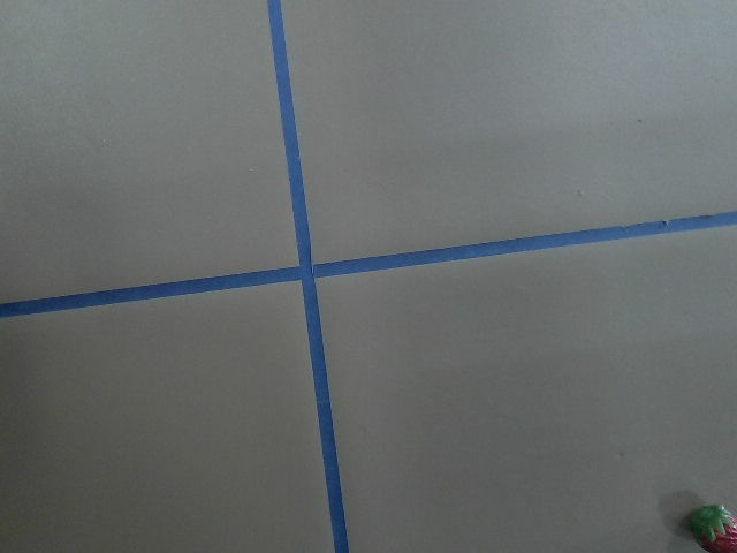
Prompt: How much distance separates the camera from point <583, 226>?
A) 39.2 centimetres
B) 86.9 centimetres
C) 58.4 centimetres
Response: A

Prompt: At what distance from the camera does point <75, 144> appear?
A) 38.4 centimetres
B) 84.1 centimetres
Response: A

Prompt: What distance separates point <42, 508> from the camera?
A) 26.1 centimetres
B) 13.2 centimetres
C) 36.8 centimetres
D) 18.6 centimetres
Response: C

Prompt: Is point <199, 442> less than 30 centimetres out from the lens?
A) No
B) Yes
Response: A

